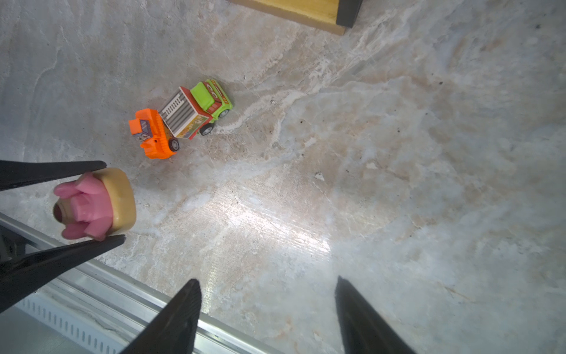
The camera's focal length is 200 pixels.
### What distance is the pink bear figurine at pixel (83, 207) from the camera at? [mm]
136 mm.

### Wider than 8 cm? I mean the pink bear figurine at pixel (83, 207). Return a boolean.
False

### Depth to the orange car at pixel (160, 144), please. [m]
0.190 m.

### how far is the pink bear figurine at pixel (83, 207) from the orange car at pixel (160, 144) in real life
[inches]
3.0 in.

